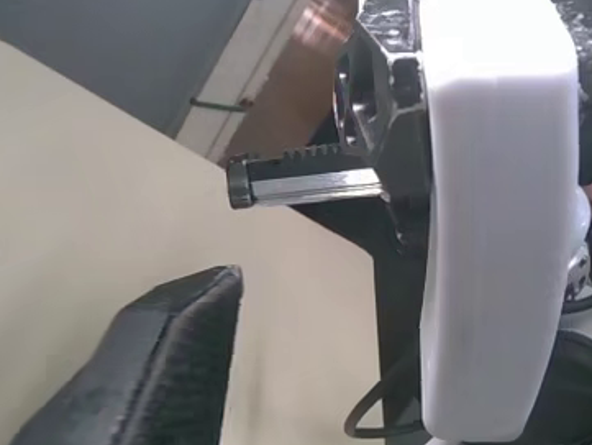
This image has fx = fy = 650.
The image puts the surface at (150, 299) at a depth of 8.5 centimeters.
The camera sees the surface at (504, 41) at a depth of 6.0 centimeters.
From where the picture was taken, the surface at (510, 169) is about 6.1 centimeters away.
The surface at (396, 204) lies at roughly 8.1 centimeters from the camera.
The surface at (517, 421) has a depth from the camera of 8.0 centimeters.
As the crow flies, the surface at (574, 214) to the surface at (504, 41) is 1.9 centimeters.
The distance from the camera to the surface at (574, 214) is 6.3 centimeters.
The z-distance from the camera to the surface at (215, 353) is 8.9 centimeters.
